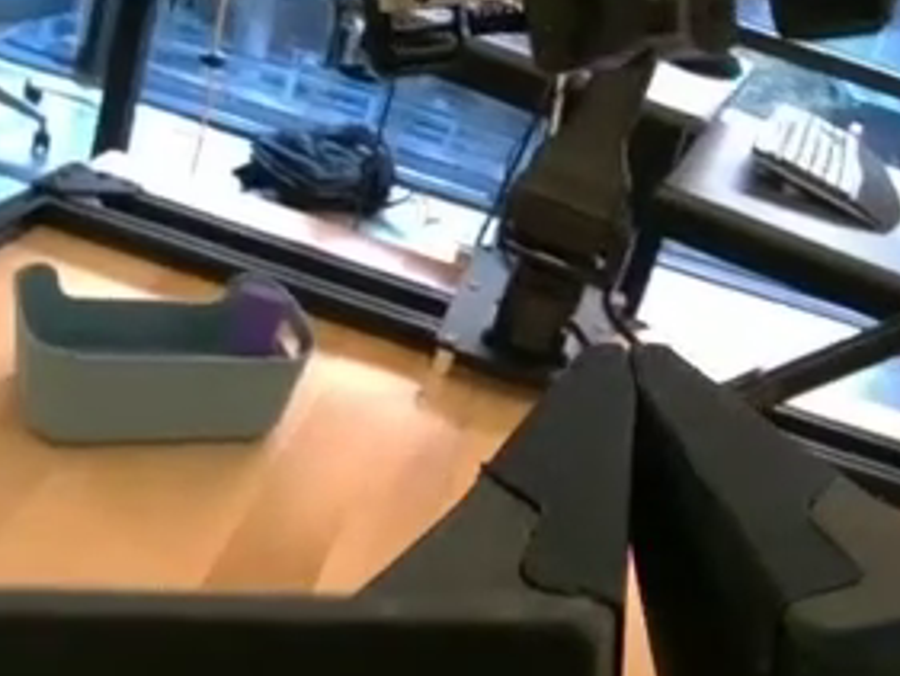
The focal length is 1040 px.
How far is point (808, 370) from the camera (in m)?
0.742
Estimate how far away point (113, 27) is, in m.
2.141
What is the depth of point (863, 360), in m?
0.730
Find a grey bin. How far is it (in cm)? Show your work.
Location: (152, 366)
Endpoints: (17, 354), (312, 354)
Size in pixels = 312 - 17 = 295 px
Physical size: about 15.3 cm
Depth = focal length * physical size / size in pixels = 1040 * 15.3 / 295 = 53.9 cm
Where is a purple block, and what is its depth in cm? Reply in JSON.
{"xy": [257, 309], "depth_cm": 59.1}
